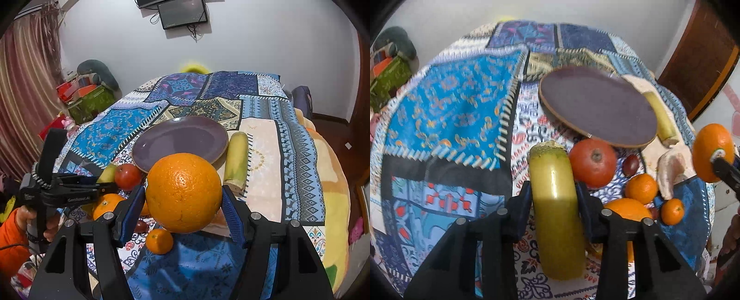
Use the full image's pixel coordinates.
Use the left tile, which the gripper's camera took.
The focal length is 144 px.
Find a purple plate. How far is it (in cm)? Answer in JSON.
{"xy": [148, 147], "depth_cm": 30.0}
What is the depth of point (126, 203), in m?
0.09
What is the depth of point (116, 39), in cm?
103.5
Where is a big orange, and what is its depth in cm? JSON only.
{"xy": [184, 192], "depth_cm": 9.5}
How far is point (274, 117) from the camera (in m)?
0.33
